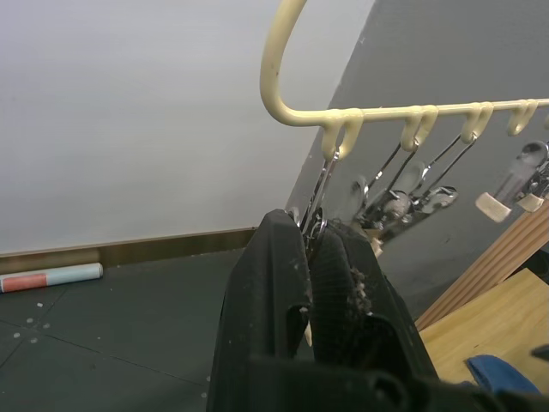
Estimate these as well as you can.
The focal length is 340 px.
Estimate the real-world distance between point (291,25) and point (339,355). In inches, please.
I get 2.8 inches.
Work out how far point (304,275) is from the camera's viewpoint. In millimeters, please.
I'd say 67 millimeters.
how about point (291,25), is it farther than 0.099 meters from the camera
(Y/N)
N
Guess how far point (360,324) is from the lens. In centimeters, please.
6.4 centimeters.
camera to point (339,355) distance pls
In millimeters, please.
Depth: 66 millimeters.
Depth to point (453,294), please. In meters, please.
It's roughly 0.525 meters from the lens.
